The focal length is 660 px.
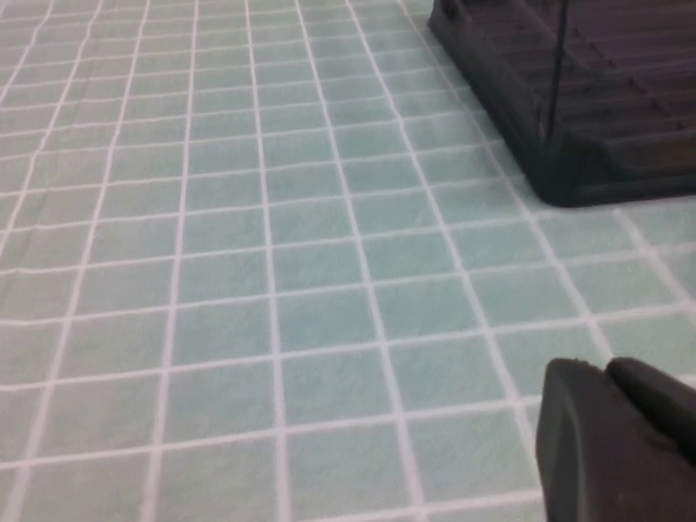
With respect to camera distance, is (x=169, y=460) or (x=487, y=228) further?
(x=487, y=228)

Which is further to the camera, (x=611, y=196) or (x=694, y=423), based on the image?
(x=611, y=196)

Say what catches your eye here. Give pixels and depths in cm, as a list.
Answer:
- green tiled table (272, 273): 36.9 cm

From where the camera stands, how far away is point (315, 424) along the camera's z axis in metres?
0.29

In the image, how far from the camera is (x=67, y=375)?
32.3cm

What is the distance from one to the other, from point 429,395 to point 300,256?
0.12 m

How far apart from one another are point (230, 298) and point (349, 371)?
0.281 feet

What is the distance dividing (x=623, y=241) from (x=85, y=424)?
0.29m

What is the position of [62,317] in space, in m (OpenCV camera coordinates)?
(-0.149, 0.025, 0.356)

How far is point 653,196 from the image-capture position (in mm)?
395

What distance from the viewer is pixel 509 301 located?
33.7cm

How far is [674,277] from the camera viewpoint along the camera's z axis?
34.1 cm

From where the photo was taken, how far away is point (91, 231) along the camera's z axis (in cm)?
41.4

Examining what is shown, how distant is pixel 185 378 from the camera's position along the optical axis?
12.40 inches

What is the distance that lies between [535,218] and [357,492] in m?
0.20

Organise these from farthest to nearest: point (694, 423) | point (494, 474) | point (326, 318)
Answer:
point (326, 318) > point (494, 474) > point (694, 423)

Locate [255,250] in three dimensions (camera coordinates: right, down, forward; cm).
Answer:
(-5.1, -1.1, 38.6)

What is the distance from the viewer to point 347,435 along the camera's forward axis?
28.2cm
